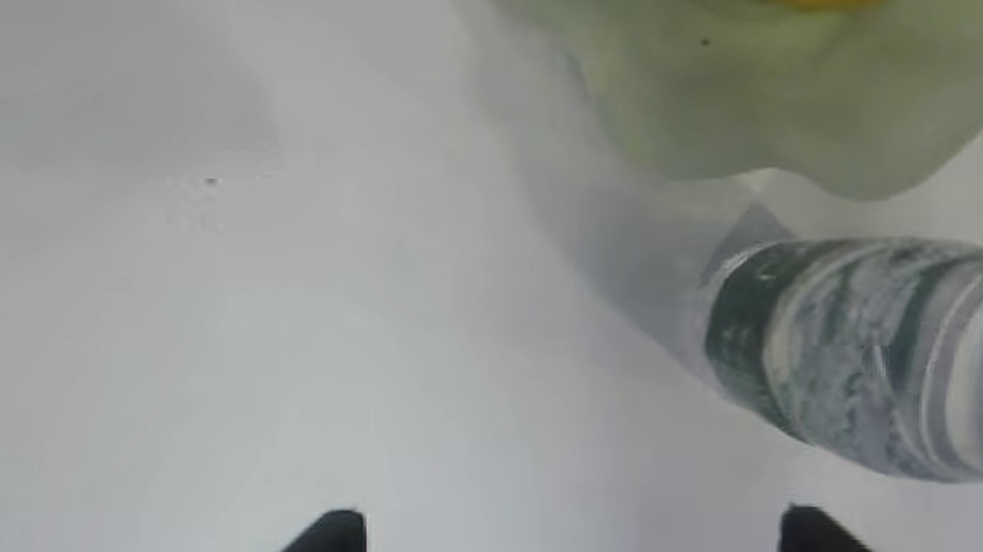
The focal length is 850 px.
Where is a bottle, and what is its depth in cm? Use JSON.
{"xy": [928, 360], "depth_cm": 17.5}
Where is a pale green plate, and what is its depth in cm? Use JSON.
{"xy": [712, 82], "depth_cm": 29.7}
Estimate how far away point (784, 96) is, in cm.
30.0
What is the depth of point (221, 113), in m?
0.28
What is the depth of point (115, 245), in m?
0.28
